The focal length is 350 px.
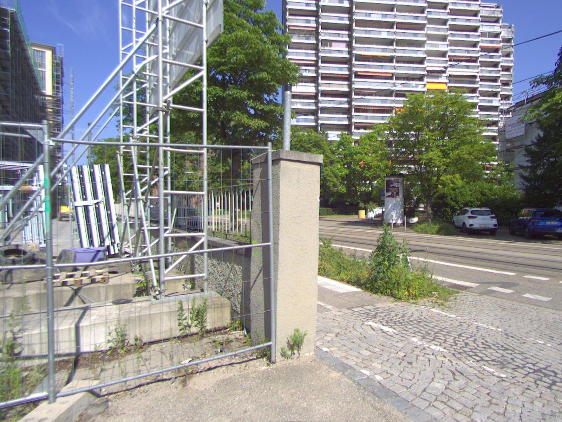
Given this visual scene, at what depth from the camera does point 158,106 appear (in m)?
4.12

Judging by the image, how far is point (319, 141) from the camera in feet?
131

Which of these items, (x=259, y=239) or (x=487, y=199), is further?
(x=487, y=199)

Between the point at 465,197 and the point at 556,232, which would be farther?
the point at 465,197

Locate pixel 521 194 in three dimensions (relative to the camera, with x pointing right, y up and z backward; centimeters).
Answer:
(1667, 106, -2312)

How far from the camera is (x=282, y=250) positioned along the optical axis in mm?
3309

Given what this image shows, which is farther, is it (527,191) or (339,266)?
(527,191)

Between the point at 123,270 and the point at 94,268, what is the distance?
135 cm

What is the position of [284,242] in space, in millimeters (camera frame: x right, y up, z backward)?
(39, -290, -3324)

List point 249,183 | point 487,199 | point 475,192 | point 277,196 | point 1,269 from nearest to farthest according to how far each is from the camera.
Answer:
point 277,196 < point 249,183 < point 1,269 < point 487,199 < point 475,192

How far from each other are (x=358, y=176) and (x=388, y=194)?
836 inches

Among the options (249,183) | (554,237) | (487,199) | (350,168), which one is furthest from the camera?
(350,168)

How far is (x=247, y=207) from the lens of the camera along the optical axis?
373 centimetres

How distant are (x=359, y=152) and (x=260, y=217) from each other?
46245 mm

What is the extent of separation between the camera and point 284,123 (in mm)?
3564

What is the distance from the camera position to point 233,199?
15.4 ft

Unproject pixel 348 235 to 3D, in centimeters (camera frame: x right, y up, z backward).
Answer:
(357, -123, -1789)

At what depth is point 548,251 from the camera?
37.6 feet

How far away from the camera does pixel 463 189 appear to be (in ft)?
98.7

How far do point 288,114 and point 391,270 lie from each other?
4070 mm

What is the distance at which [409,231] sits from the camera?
20.5m

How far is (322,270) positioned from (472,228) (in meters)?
18.9

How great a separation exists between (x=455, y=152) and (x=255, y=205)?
74.2 feet
